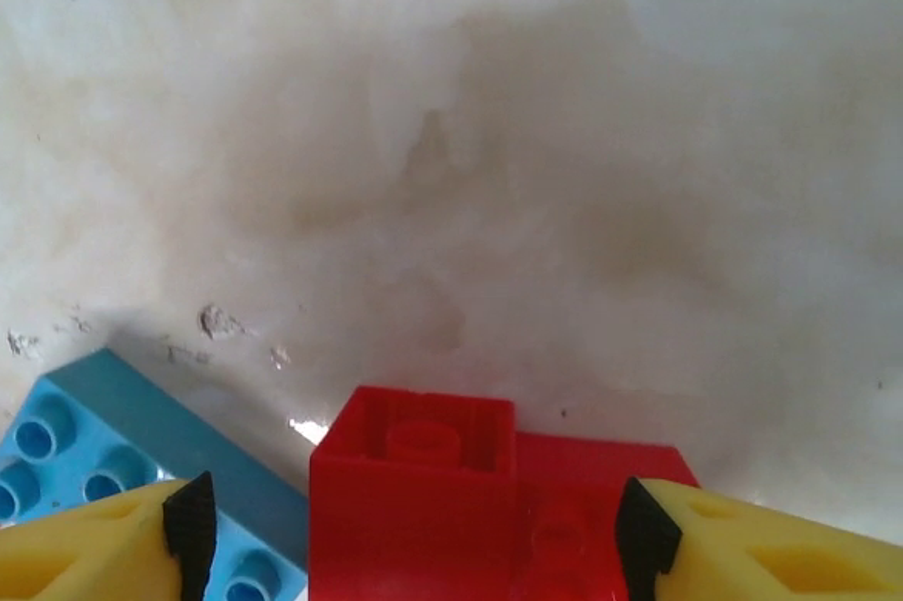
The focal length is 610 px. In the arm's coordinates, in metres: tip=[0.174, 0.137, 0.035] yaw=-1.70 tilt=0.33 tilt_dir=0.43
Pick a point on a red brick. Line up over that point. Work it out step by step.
Red brick: at (410, 490)
Going straight down, the gripper lands at: (414, 509)
Gap right in the image ≈ 0.000 m
Gap up in the image ≈ 0.004 m
Image right, in the arm's axes = (cos(yaw), sin(yaw)) = (cos(-1.70), sin(-1.70)) = (-0.129, -0.992)
Image up, in the arm's axes = (-sin(yaw), cos(yaw)) = (0.992, -0.129)
Move = gap right * image right + gap up * image up = 0.000 * (-0.129, -0.992) + 0.004 * (0.992, -0.129) = (0.004, -0.001) m
Goal = tip + move = (0.174, 0.137) + (0.004, -0.001) = (0.178, 0.136) m
Length of the move = sqrt(0.004^2 + (-0.001)^2) = 0.004 m
Lined up to begin with (within 0.02 m)? 0.004 < 0.02, so yes
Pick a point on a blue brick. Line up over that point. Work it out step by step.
Blue brick: at (133, 467)
Going straight down, the gripper lands at: (414, 509)
Gap right in the image ≈ -0.054 m
Gap up in the image ≈ -0.002 m
Image right, in the arm's axes = (cos(yaw), sin(yaw)) = (cos(-1.70), sin(-1.70)) = (-0.129, -0.992)
Image up, in the arm's axes = (-sin(yaw), cos(yaw)) = (0.992, -0.129)
Move = gap right * image right + gap up * image up = -0.054 * (-0.129, -0.992) + (-0.002) * (0.992, -0.129) = (0.005, 0.054) m
Goal = tip + move = (0.174, 0.137) + (0.005, 0.054) = (0.179, 0.191) m
Length of the move = sqrt(0.005^2 + 0.054^2) = 0.054 m
Lined up to begin with (within 0.02 m)? 0.054 >= 0.02, so no
